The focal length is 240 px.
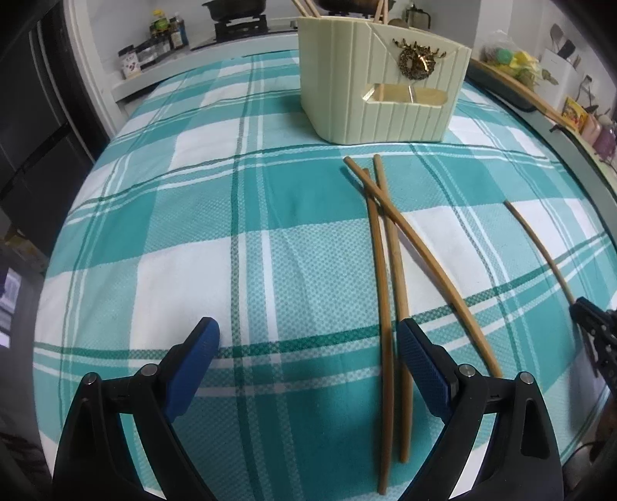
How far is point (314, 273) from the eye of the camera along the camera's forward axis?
0.470 feet

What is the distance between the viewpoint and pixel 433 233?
15.5cm

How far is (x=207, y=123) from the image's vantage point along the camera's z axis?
25.0cm

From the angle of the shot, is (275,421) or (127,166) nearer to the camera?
(275,421)

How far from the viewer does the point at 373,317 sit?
128 millimetres

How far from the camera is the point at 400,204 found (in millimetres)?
170

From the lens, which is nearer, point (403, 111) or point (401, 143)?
point (403, 111)

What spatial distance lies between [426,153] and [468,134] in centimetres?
12.1

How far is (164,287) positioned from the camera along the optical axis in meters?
0.140

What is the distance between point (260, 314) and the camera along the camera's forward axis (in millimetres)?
130

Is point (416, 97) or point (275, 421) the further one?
point (416, 97)

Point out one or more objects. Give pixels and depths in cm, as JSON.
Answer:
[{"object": "cream utensil holder", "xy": [381, 96], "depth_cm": 16.8}]

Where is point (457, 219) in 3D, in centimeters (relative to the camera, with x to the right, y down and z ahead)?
(12.1, -2.8, 16.2)

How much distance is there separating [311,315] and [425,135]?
220mm

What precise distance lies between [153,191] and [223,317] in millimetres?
152

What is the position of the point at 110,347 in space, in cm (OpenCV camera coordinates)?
(-13.7, 6.5, 11.5)

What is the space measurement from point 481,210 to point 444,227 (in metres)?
0.057

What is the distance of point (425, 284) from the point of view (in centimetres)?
13.6
